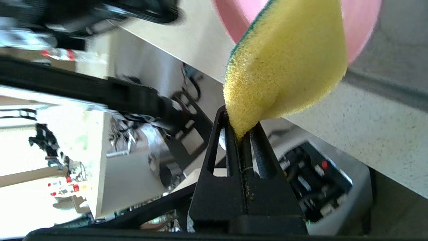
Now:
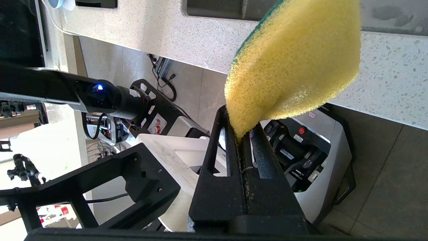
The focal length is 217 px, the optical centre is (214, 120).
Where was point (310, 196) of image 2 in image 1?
[320, 230]
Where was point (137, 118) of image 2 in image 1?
[173, 130]
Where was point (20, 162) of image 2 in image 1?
[41, 131]
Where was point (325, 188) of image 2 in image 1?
[337, 225]
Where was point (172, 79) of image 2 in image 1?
[198, 81]
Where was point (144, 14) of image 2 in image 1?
[202, 32]
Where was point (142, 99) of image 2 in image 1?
[184, 113]
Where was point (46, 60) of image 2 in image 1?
[87, 45]
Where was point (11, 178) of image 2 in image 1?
[30, 145]
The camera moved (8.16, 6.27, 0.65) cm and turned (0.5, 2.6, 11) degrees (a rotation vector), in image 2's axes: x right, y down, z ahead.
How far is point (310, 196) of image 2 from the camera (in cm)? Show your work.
Match in image 1: (320, 230)
Lens distortion: small
With the camera's turn undone = (320, 230) rotated by (-0.5, -2.6, -11) degrees = (327, 209)
Disparity in x = 327 - 310 = 17 px
Pixels from centre = 327 - 214 = 113 px
Depth = (focal length × move right - pixels from centre × move ahead) / disparity = (217 × 8.16 - 113 × 0.65) / 17 = (1770.72 - 73.45) / 17 = 1697.27 / 17 = 99.8 cm
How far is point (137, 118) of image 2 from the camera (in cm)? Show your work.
Match in image 1: (173, 130)
Lens distortion: small
With the camera's turn undone = (173, 130) rotated by (-0.5, -2.6, -11) degrees = (166, 141)
Disparity in x = 166 - 137 = 29 px
Pixels from centre = 166 - 214 = -48 px
Depth = (focal length × move right - pixels from centre × move ahead) / disparity = (217 × 8.16 - (-48) × 0.65) / 29 = (1770.72 - (-31.2)) / 29 = 1801.92 / 29 = 62.1 cm
